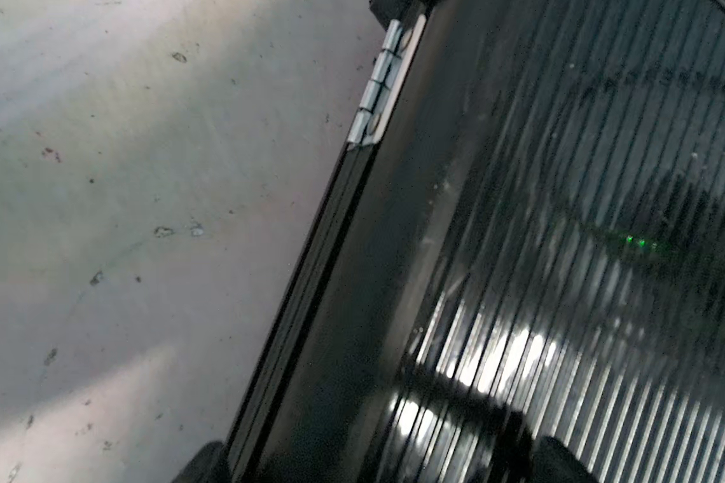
How do I reposition the tool tip sideways and up or down so it's aimed at the ribbed lid near (675, 225)? Roughly is fine. Reply in plain English.
Answer:
That's 7 cm to the right and 3 cm up.
How much farther forward along the gripper's pointing direction is the ribbed lid near (675, 225) than the fingertips? Roughly is fine. Reply in plain English.
Answer:
3 cm more.
